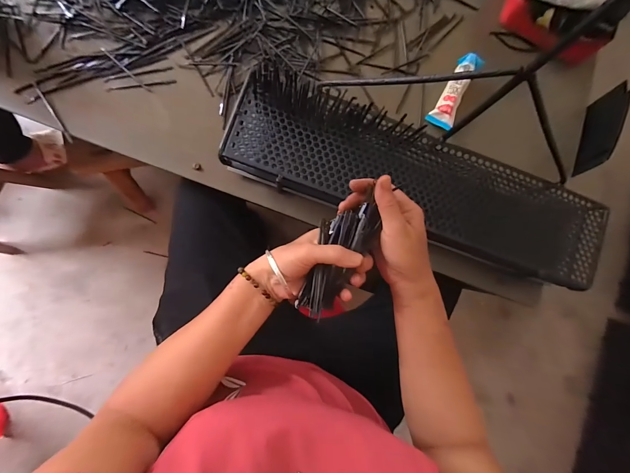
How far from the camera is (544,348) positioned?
1159 millimetres

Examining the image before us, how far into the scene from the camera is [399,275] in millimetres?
317

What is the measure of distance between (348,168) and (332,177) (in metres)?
0.028

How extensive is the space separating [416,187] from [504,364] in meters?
1.068

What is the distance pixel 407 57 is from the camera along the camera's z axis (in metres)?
0.537

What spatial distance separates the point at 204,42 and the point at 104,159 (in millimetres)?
414

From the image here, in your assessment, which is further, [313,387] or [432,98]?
[432,98]

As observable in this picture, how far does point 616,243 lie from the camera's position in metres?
1.296

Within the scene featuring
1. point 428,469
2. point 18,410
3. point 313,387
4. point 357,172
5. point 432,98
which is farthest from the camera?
point 18,410

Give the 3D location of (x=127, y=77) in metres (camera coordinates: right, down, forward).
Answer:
(-0.310, -0.262, 0.472)

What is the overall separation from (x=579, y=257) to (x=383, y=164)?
35.6 cm

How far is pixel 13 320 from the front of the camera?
918 mm

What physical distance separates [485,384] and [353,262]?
45.69 inches

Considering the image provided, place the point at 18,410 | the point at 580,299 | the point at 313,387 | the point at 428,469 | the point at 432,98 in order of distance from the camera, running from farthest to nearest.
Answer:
the point at 580,299 → the point at 18,410 → the point at 432,98 → the point at 313,387 → the point at 428,469

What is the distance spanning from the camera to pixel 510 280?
21.27 inches

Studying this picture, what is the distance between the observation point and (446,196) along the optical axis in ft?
1.442

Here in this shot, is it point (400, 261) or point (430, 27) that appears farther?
point (430, 27)

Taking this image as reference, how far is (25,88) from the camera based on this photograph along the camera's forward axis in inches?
17.90

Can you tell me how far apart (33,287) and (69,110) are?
751mm

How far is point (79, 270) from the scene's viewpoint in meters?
0.903

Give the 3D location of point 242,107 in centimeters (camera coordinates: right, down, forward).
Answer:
(-10.5, -18.7, 41.3)

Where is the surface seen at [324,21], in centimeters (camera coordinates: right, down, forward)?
(1.8, -38.6, 51.4)

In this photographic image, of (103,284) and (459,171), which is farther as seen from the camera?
(103,284)
